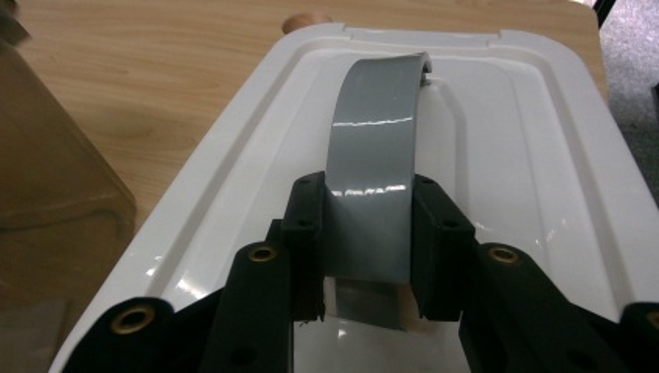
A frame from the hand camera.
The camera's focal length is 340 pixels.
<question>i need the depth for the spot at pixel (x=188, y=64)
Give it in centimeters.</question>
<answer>31.0 cm</answer>
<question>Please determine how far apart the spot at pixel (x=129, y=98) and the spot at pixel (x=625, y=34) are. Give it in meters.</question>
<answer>1.615 m</answer>
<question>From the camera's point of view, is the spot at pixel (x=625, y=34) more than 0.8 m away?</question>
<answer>yes</answer>
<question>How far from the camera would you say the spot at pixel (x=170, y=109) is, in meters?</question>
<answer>0.276 m</answer>
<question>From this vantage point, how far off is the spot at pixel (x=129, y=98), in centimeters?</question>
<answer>28.9 cm</answer>
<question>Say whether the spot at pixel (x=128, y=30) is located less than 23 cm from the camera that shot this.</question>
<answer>no</answer>
